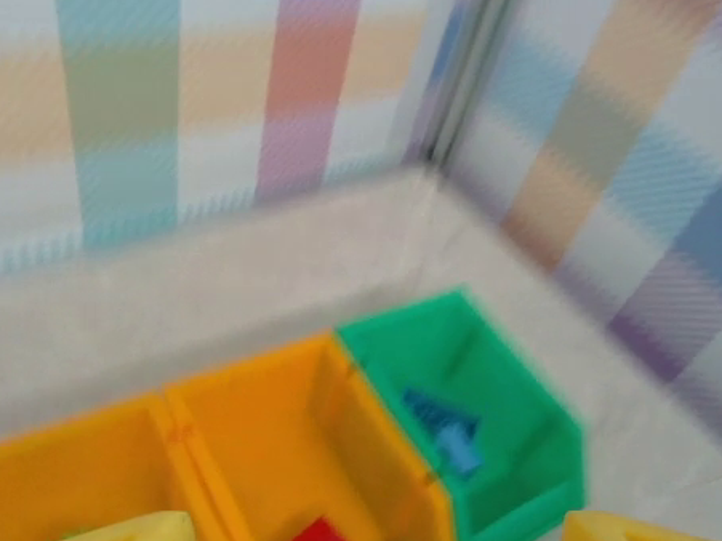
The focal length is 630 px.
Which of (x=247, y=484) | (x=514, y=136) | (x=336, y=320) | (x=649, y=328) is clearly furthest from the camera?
(x=514, y=136)

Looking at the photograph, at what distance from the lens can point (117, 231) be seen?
58.0 cm

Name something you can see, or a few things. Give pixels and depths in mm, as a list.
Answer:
- blue brick (447, 431): 407 mm

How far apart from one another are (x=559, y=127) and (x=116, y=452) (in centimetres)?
53.6

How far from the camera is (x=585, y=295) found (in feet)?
2.31

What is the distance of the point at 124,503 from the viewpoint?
0.39 m

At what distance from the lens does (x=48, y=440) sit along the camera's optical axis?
1.095 feet

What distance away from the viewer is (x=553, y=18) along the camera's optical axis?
64.5 centimetres

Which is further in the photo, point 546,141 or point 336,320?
point 546,141

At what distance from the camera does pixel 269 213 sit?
0.62 metres

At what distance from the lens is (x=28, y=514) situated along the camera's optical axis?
14.28 inches

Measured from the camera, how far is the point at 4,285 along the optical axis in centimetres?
49.2

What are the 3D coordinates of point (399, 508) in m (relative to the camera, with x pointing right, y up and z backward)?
(0.024, -0.151, -0.389)

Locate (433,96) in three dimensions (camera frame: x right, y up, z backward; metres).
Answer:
(0.084, 0.201, -0.743)

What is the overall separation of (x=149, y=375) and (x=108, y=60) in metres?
0.23

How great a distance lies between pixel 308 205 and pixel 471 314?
0.784 ft

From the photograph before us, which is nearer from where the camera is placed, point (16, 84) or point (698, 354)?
point (16, 84)

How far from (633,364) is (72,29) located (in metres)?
0.55
